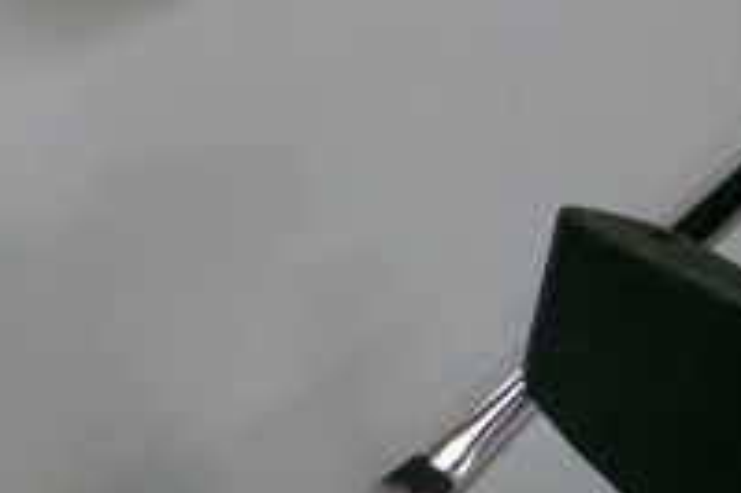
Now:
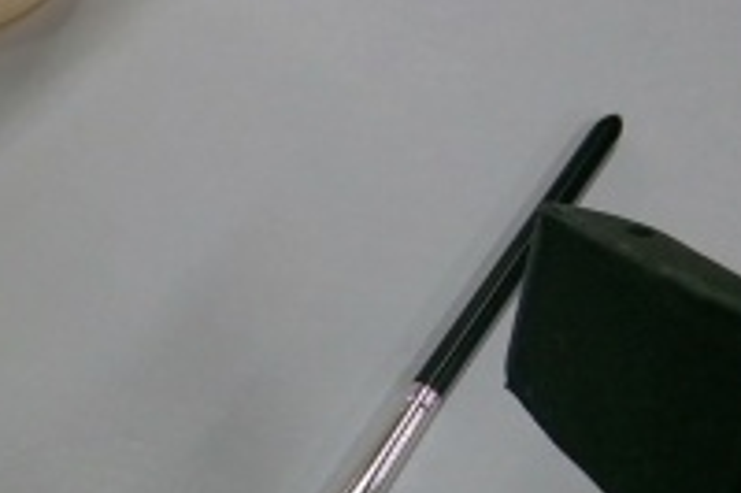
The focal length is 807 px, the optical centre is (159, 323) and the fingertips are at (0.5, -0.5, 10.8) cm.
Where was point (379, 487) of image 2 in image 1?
[503, 427]
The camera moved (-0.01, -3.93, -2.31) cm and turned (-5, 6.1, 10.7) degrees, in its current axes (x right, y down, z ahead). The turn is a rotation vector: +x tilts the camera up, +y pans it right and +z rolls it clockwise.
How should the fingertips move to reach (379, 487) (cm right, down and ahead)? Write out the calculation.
Same point in image 1: (503, 427)
Lens distortion: small
Without the rotation = (503, 427) rotated by (5, -6.1, -10.7) degrees = (411, 299)
Parallax in y = 299 − 487 = -188 px
Pixels from centre = 299 − 323 = -24 px
Depth = (focal length × move down − pixels from centre × move ahead) / parallax = (807 × (-3.93) − (-24) × (-2.31)) / (-188) = (-3171.51 − 55.44) / (-188) = -3226.95 / (-188) = 17.2 cm
Right of the camera = (x − centre x) × depth / focal length = (379 − 159) × 17.2 / 807 = 4.7 cm
Down from the camera = (y − centre y) × depth / focal length = (487 − 323) × 17.2 / 807 = 3.5 cm
From the fingertips = (right, down, depth) − fingertips = (4.7, 3.5, 17.2) − (0.5, -0.5, 10.8) = (4.2, 4.0, 6.4) cm
Between the fingers? no
